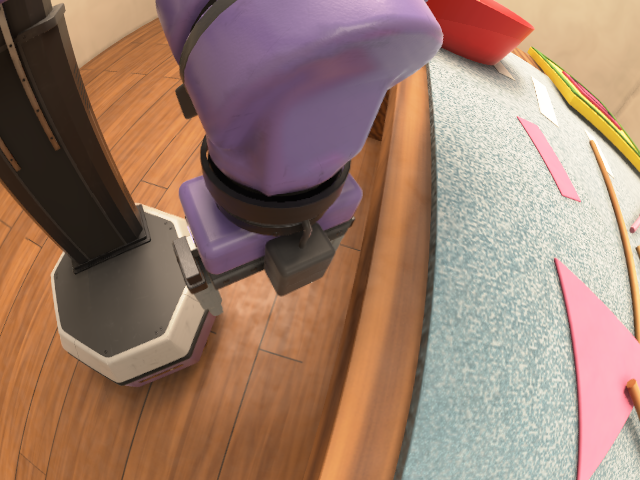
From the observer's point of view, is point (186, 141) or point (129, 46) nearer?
point (186, 141)

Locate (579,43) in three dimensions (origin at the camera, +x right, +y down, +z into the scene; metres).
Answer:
(2.272, -1.720, 1.454)

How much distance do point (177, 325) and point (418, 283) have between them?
0.585 metres

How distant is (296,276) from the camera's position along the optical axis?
0.148 meters

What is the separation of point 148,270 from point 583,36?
3.355 metres

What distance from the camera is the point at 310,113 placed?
78 millimetres

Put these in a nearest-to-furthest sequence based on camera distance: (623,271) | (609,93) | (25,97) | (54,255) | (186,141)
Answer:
1. (25,97)
2. (623,271)
3. (54,255)
4. (186,141)
5. (609,93)

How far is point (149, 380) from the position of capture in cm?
65.2

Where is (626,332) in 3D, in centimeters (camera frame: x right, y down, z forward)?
(38.1, 11.5, 21.2)

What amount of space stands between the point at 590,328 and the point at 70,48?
2.601 ft

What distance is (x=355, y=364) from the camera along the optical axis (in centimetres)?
19.0

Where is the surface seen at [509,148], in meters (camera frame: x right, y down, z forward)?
(0.269, -0.130, 0.348)

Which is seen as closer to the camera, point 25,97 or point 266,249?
point 266,249

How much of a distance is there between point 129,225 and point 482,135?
2.415ft

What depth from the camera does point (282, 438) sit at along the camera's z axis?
28.48 inches

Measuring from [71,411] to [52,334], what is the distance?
0.902ft

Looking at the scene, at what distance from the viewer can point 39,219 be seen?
1.360ft

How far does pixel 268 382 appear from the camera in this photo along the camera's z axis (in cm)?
80.2

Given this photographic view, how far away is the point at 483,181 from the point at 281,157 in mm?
285

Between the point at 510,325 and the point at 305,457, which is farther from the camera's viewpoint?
the point at 305,457

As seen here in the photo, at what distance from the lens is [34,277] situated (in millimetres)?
757

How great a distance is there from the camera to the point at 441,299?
209 millimetres

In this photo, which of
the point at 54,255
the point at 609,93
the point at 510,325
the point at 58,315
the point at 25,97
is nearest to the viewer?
the point at 510,325
